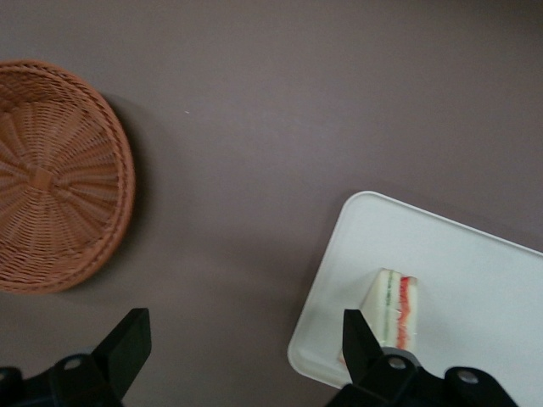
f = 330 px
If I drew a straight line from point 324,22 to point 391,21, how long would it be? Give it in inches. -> 3.3
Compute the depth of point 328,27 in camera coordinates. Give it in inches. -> 16.6
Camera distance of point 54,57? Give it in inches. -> 17.7
